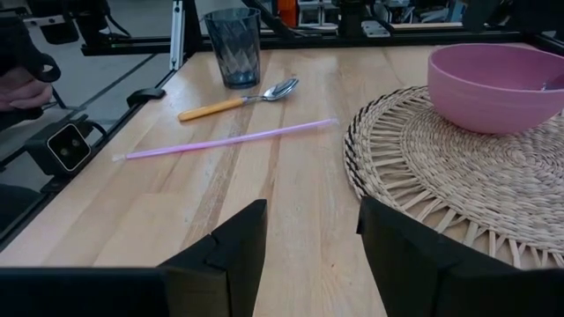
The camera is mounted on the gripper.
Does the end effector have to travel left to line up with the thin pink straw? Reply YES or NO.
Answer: YES
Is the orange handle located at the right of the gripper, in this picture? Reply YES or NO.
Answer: NO
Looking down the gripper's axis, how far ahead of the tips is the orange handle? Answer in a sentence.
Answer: In the gripper's forward direction, the gap from the tips to the orange handle measures 0.323 m.
